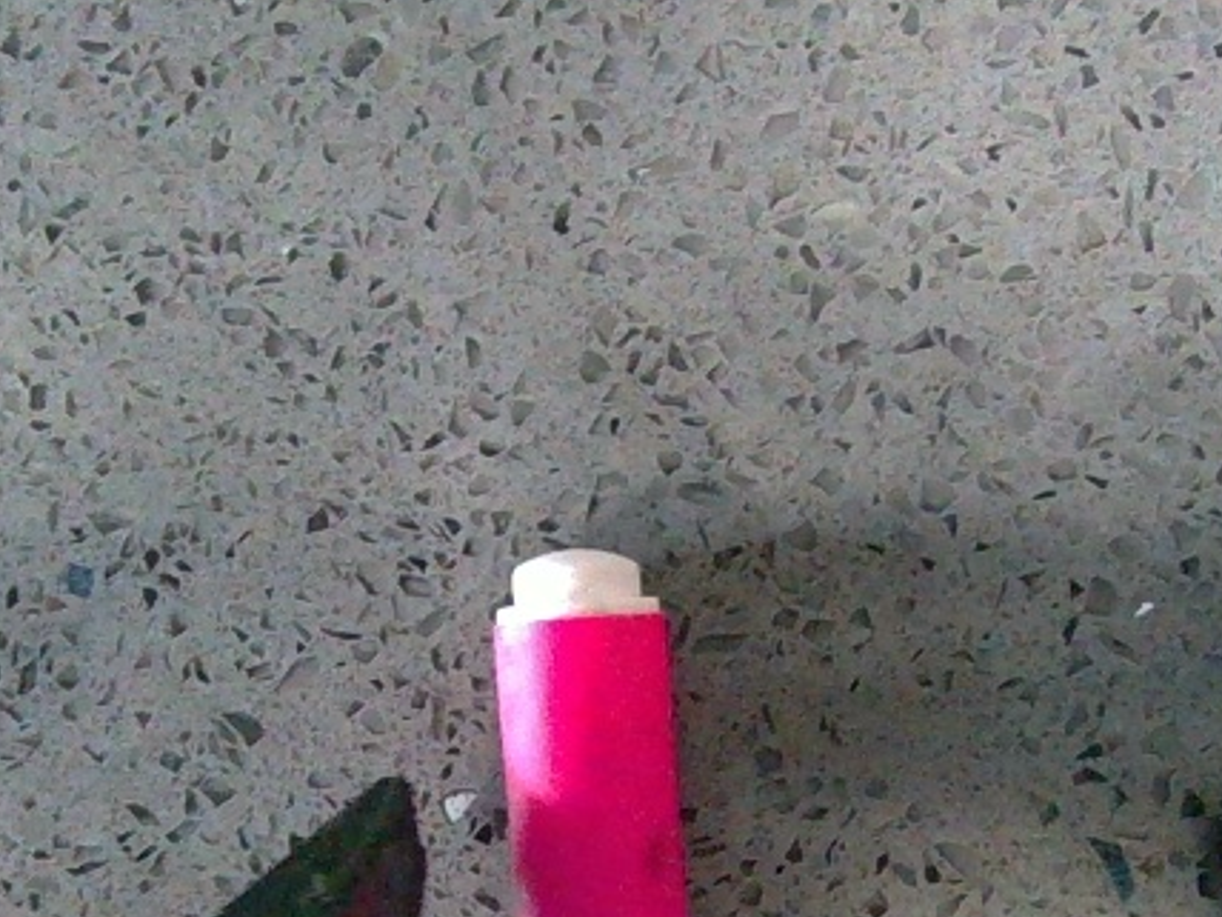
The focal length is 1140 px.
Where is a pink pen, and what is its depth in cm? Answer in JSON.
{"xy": [578, 638], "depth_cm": 9.7}
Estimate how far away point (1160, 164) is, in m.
0.10
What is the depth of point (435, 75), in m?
0.11
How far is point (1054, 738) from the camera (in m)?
0.10
